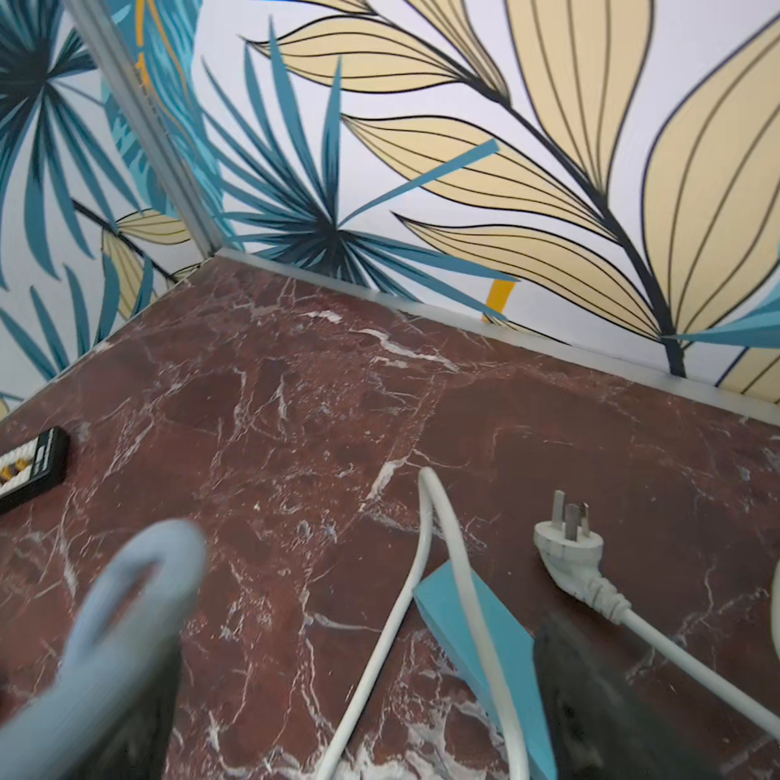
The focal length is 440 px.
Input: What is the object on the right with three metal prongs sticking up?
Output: It is an electrical plug on the end of a cord.
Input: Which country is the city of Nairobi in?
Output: Nairobi is in Kenya.
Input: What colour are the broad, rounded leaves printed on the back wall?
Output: Pale yellow or cream
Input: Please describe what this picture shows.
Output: A white power cord with a plug, a light blue block-like object and a dark-edged item lie on a reddish-brown marbled surface in front of leaf-patterned walls.
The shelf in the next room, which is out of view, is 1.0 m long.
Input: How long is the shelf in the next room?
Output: 1.0 m
Input: how far left-right is the plug at (570, 547) relative to the hand
Output: right by 11.7 cm
Input: What's the depth to the plug at (570, 547)?
Output: 23.8 cm
